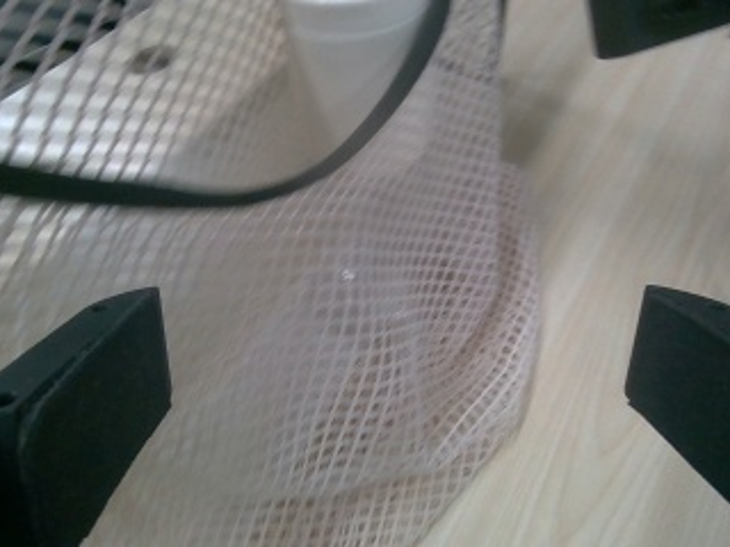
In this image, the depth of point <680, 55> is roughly 366 millimetres.
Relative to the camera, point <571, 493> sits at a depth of 199 millimetres.
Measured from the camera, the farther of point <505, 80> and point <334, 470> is point <505, 80>.
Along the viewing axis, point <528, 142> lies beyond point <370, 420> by 105 millimetres.
